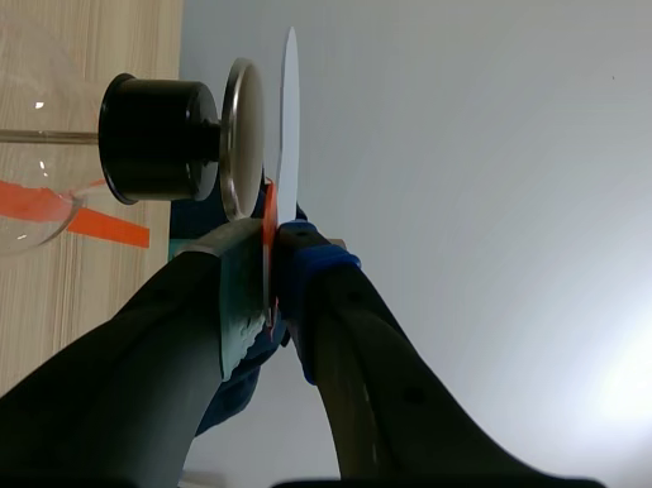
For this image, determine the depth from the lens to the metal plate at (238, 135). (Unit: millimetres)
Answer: 134
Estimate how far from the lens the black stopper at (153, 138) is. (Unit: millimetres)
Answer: 134
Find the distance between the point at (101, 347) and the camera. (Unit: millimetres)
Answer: 72
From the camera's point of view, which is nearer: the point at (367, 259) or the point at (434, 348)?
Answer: point at (367, 259)
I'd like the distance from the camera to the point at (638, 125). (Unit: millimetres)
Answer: 960
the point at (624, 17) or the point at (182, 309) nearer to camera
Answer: point at (182, 309)
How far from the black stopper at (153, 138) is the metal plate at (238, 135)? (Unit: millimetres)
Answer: 24
